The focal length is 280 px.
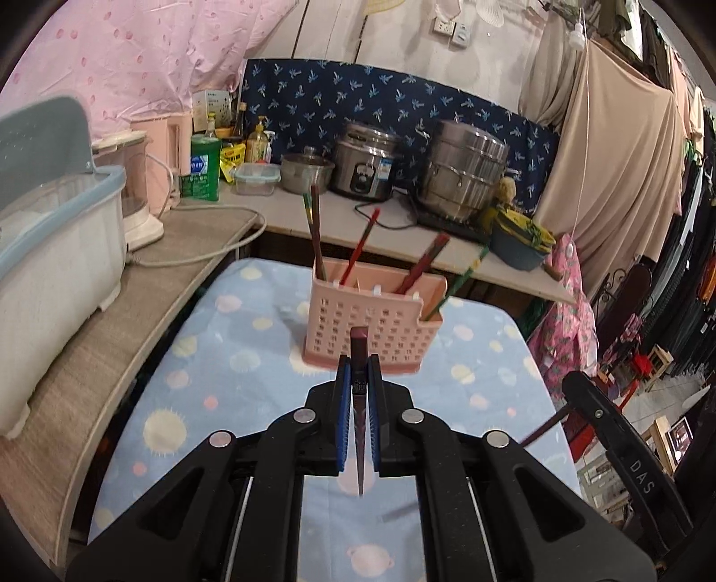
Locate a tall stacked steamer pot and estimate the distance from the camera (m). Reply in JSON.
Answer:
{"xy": [463, 173], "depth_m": 0.744}

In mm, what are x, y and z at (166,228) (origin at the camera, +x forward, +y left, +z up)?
(483, 422, 136)

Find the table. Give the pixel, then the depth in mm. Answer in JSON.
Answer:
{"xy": [215, 358], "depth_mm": 352}

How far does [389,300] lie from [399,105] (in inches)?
38.78

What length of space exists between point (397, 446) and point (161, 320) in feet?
1.207

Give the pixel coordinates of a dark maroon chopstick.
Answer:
(359, 430)

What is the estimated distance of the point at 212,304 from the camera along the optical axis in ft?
1.427

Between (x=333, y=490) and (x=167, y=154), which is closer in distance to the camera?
(x=333, y=490)

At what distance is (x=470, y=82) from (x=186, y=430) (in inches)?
58.71

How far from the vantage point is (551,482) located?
41 millimetres

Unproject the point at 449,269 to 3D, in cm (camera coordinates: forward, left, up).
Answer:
(70.2, -23.9, 5.6)

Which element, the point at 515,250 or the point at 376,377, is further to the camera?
the point at 515,250

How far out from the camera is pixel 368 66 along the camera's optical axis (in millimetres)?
836

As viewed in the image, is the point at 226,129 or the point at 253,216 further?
the point at 226,129

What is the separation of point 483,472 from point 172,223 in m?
0.668

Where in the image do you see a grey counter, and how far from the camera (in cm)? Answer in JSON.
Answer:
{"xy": [340, 220], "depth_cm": 75.8}

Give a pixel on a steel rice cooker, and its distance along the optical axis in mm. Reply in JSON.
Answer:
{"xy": [365, 164], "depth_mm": 837}

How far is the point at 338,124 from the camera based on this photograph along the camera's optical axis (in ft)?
3.304

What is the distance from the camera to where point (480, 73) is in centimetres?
88.4

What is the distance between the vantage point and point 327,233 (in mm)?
672

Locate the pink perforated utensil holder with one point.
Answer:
(367, 331)

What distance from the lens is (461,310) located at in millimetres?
589

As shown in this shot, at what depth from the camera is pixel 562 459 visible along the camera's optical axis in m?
0.301
